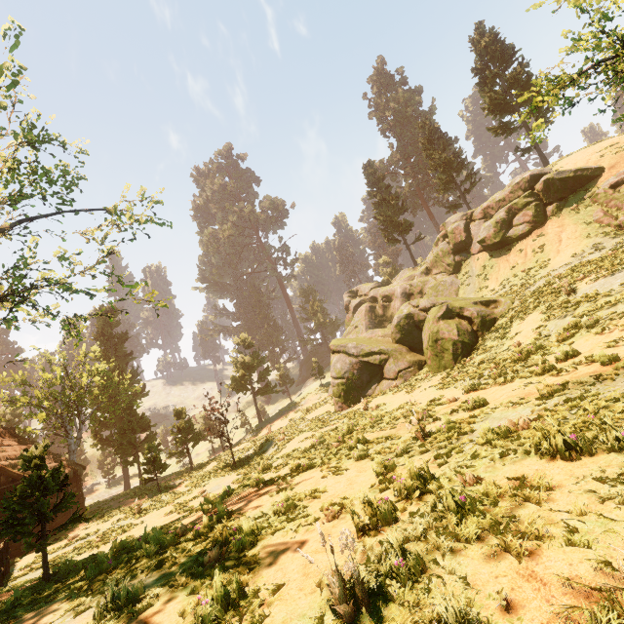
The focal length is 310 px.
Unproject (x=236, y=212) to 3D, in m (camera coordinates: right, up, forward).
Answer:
(-17.39, 23.00, 71.81)

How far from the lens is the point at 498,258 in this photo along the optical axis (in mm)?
24188

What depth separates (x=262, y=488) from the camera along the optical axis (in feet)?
30.9

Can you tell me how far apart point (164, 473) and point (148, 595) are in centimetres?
5007

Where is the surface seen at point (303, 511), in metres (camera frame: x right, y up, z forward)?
(-0.17, -4.09, 6.40)

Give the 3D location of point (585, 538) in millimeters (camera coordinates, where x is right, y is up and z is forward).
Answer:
(2529, -2096, 2885)

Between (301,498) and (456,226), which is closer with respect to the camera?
(301,498)

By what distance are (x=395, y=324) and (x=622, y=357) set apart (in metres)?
15.1

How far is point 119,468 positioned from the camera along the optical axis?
194ft

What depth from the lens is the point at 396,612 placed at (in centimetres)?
287

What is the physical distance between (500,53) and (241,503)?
40225 millimetres

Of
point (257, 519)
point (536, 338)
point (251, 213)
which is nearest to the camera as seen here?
point (257, 519)

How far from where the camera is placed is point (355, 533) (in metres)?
4.70

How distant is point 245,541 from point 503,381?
29.5 ft

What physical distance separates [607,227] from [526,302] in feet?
24.3

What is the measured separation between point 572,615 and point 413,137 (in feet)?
206

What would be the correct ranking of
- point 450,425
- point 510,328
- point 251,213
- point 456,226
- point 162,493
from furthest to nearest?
point 251,213 → point 456,226 → point 162,493 → point 510,328 → point 450,425

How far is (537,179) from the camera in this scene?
2258 cm

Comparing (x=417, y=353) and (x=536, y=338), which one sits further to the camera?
(x=417, y=353)

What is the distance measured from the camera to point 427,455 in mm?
6961

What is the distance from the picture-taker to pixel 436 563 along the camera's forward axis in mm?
3336

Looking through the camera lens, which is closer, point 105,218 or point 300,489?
point 300,489

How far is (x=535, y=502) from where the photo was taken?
3.72 metres
